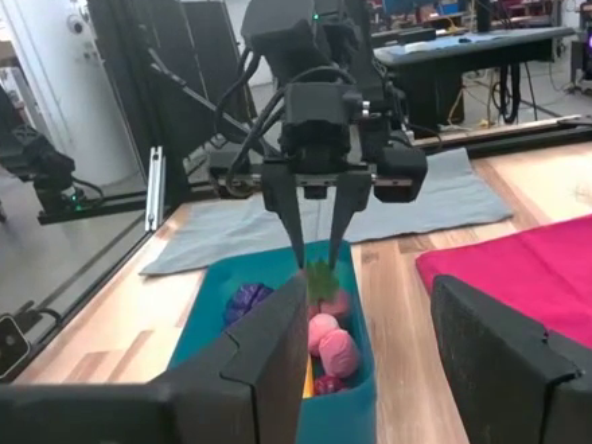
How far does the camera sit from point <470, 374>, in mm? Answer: 81 millimeters.
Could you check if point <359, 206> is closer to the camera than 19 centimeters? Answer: No.
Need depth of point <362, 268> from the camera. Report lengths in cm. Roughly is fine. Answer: 46 centimeters.
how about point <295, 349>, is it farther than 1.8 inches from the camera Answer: Yes.
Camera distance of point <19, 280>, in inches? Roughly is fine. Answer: 107 inches.
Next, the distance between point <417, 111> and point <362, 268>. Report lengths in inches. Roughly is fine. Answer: 33 inches.
